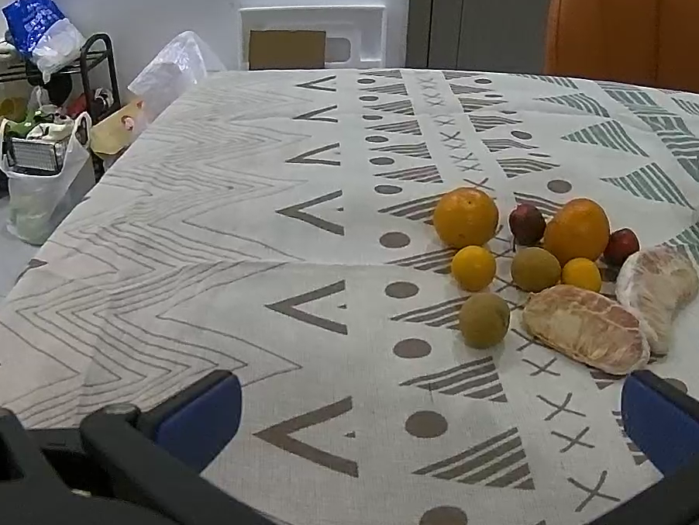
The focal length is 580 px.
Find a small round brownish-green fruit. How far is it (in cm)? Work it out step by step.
Location: (485, 313)
Opposite edges: (483, 292), (483, 348)
Span in pixels = 348 - 292 = 56 px
Physical span ≈ 2.8 cm
Distance from the camera = focal length × physical span / span in pixels = 580 × 2.8 / 56 = 29.0 cm
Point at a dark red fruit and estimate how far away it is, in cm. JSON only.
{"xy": [623, 243], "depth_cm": 35.0}
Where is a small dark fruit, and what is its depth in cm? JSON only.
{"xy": [528, 226], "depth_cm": 36.2}
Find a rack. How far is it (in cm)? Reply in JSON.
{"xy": [98, 50], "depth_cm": 162.1}
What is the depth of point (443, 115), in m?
0.528
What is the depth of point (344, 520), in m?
0.205
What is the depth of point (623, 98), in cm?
61.3
